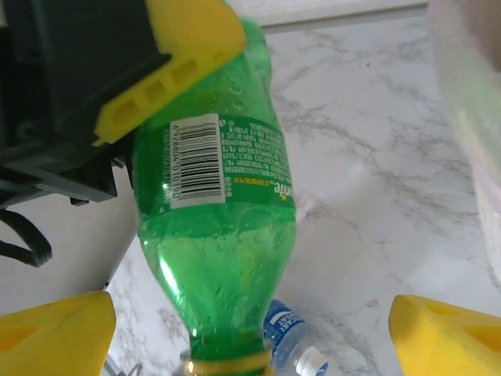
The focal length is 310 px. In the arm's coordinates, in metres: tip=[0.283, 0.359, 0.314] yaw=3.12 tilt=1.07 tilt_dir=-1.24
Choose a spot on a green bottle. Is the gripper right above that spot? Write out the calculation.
Green bottle: at (215, 227)
Going straight down, the gripper lands at: (252, 309)
Gap right in the image ≈ 0.000 m
Gap up in the image ≈ 0.019 m
Image right, in the arm's axes = (cos(yaw), sin(yaw)) = (cos(3.12), sin(3.12)) = (-1.000, 0.022)
Image up, in the arm's axes = (-sin(yaw), cos(yaw)) = (-0.022, -1.000)
Move = gap right × image right + gap up × image up = 0.000 × (-1.000, 0.022) + 0.019 × (-0.022, -1.000) = (0.000, -0.019) m
Target = tip + move = (0.283, 0.359) + (0.000, -0.019) = (0.283, 0.340) m
Length of the move = √(0.000² + (-0.019)²) = 0.019 m
Lined up (within 0.02 m)? 0.019 < 0.02, so yes
